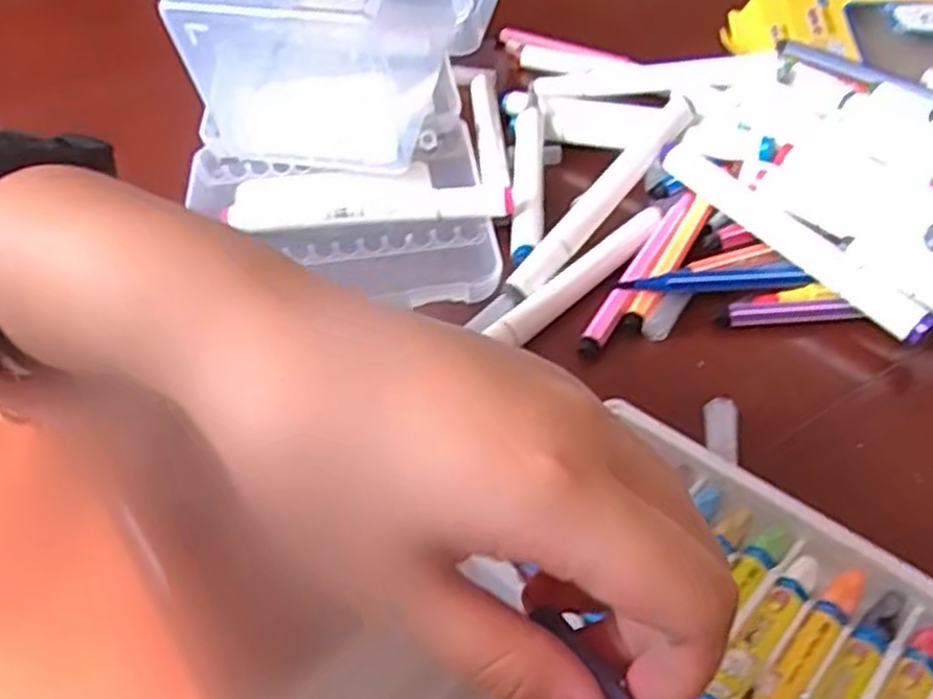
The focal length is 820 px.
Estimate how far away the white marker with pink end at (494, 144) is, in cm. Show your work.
Edges: (480, 73), (500, 215)
Physical span ~ 8.2 cm
Span in pixels = sqrt((500 - 480)**2 + (215 - 73)**2) = 143 px
Distance = focal length * physical span / span in pixels = 820 * 8.2 / 143 = 47.0 cm
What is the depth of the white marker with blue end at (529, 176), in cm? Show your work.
Edges: (528, 107), (526, 256)
Physical span ~ 7.8 cm
Span in pixels = sqrt((528 - 526)**2 + (256 - 107)**2) = 149 px
Distance = focal length * physical span / span in pixels = 820 * 7.8 / 149 = 42.9 cm
